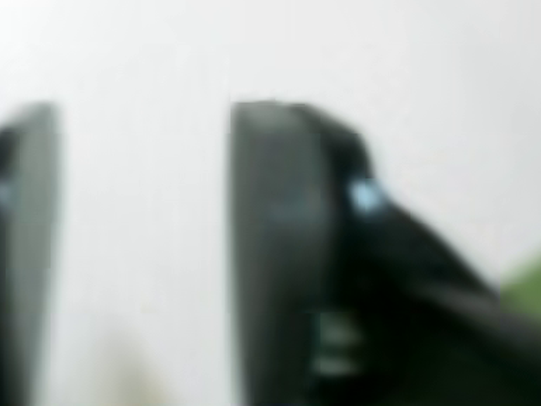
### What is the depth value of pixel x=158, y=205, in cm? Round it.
20 centimetres

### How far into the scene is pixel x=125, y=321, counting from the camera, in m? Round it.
0.19 metres

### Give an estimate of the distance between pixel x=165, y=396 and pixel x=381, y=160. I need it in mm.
91 millimetres

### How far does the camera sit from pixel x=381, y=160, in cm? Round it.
23 centimetres

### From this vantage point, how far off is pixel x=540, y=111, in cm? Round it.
25 centimetres

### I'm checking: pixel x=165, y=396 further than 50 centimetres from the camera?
no

